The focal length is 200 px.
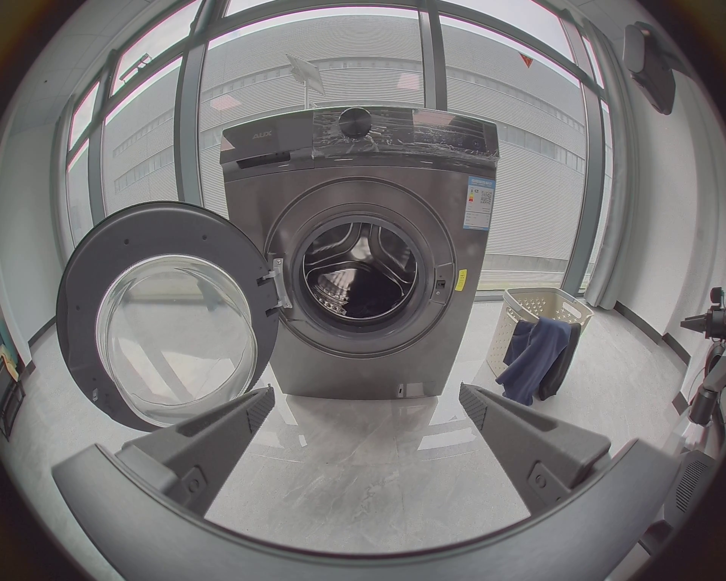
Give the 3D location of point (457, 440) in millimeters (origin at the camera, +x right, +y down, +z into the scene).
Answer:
(305, 489, 494)

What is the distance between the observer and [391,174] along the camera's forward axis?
1.111 feet

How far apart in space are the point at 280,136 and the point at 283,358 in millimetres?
578

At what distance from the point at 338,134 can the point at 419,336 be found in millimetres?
504

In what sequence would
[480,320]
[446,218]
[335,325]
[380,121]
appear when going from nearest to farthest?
[380,121], [446,218], [335,325], [480,320]

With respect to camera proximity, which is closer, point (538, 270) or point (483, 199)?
point (483, 199)

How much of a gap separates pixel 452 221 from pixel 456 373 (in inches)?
26.19

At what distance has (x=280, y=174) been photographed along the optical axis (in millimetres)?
338

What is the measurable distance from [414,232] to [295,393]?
0.671m

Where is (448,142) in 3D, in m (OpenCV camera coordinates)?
(0.162, -0.277, 0.299)

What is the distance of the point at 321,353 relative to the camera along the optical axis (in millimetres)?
545

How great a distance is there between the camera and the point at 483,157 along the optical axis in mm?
303

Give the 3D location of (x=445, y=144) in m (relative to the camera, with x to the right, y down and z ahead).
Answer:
(0.156, -0.272, 0.300)

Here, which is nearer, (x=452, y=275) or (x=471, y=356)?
(x=452, y=275)

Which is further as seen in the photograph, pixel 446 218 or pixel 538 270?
pixel 538 270

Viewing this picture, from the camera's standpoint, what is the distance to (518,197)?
1.046 m

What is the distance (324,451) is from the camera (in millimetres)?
484

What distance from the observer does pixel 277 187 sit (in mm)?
351

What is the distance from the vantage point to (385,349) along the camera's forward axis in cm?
54.0

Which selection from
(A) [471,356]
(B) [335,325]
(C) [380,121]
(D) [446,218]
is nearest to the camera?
(C) [380,121]

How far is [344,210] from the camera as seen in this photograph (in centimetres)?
38.0

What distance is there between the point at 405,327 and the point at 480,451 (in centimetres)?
49.1

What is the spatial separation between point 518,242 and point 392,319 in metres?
1.325
